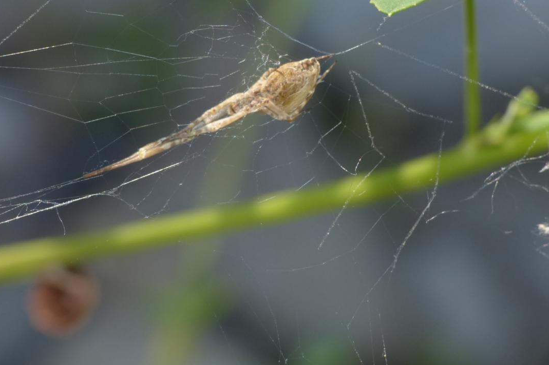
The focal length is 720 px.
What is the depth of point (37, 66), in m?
0.05
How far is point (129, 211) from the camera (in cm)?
5.3
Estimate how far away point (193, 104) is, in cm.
4.9
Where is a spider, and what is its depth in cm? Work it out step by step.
Pixel: (257, 98)
Edge pixels: (82, 176), (333, 66)
Span in the image = √((333 − 82)² + (176 − 66)²) = 274 px
Actual span ≈ 1.4 cm
Distance from the camera = focal length × actual span ÷ span in the image = 720 × 1.4 ÷ 274 = 3.7 cm
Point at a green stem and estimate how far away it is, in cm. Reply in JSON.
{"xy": [469, 51], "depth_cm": 3.3}
